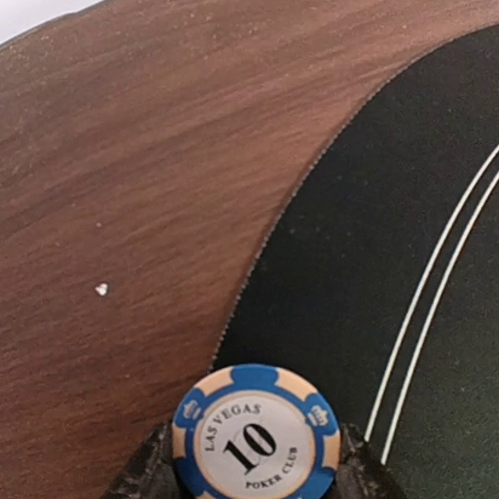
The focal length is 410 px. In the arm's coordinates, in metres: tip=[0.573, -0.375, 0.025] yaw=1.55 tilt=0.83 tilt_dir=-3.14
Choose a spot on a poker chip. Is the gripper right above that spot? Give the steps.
Poker chip: at (254, 428)
Spot straight below the gripper: (255, 444)
Gap right in the image ~ 0.000 m
Gap up in the image ~ 0.005 m
Image right, in the arm's axes = (cos(yaw), sin(yaw)) = (cos(1.55), sin(1.55)) = (0.021, 1.000)
Image up, in the arm's axes = (-sin(yaw), cos(yaw)) = (-1.000, 0.021)
Move = gap right * image right + gap up * image up = 0.000 * (0.021, 1.000) + 0.005 * (-1.000, 0.021) = (-0.005, 0.000) m
Goal = tip + move = (0.573, -0.375) + (-0.005, 0.000) = (0.568, -0.375) m
Length of the move = sqrt((-0.005)**2 + 0.000**2) = 0.005 m
Lined up (within 0.02 m)? 0.005 < 0.02, so yes
